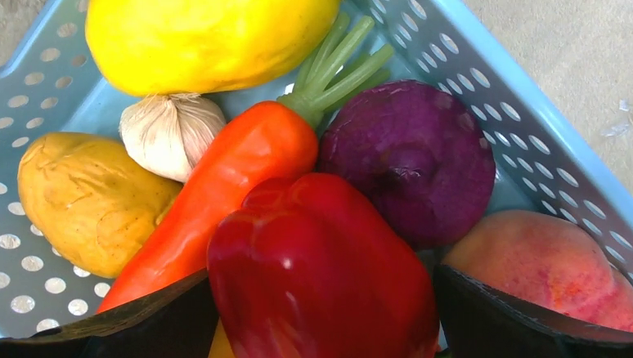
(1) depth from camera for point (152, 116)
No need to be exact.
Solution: 17 centimeters
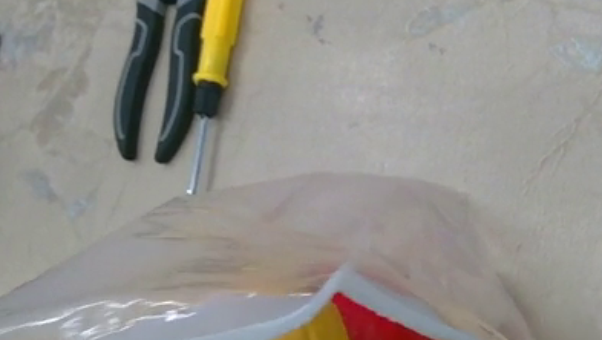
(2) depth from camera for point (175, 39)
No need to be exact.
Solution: 41 centimeters
